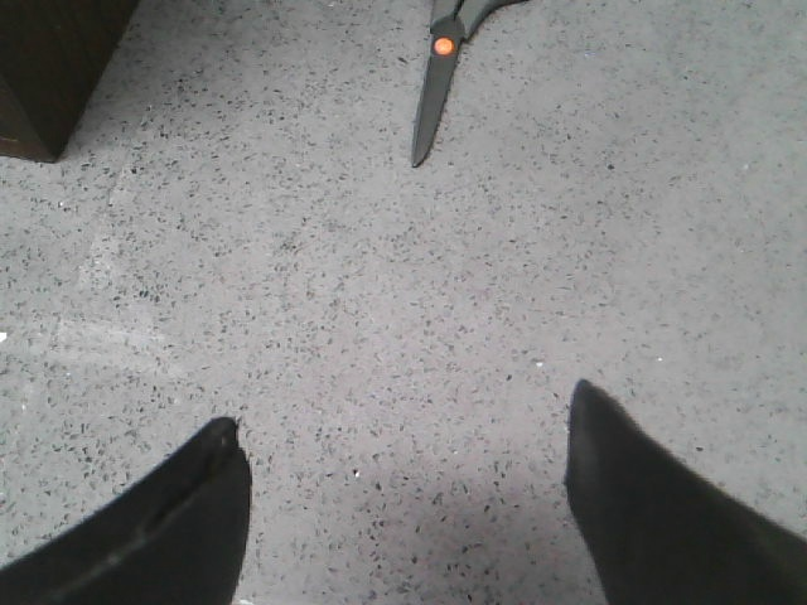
Along the tool axis, the scissors sits beyond the tool tip by 11.0 in.
To aim the arm at the scissors, jog it 1.1 in to the right and 3.4 in up.
